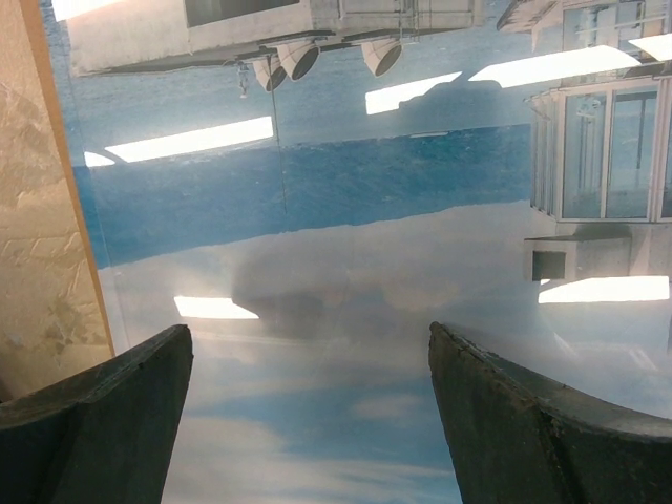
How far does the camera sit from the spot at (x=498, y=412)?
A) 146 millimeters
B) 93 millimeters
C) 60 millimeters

B

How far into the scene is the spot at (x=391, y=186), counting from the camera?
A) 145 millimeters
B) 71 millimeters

A

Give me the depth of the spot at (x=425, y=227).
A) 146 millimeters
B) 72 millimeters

A

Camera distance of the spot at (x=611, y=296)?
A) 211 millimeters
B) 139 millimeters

B

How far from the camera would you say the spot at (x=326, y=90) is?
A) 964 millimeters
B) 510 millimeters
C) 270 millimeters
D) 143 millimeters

D

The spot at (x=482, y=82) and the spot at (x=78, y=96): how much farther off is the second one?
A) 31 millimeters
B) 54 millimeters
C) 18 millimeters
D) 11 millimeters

A

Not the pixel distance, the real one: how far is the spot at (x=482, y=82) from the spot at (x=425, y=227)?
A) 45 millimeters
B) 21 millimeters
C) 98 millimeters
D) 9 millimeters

A

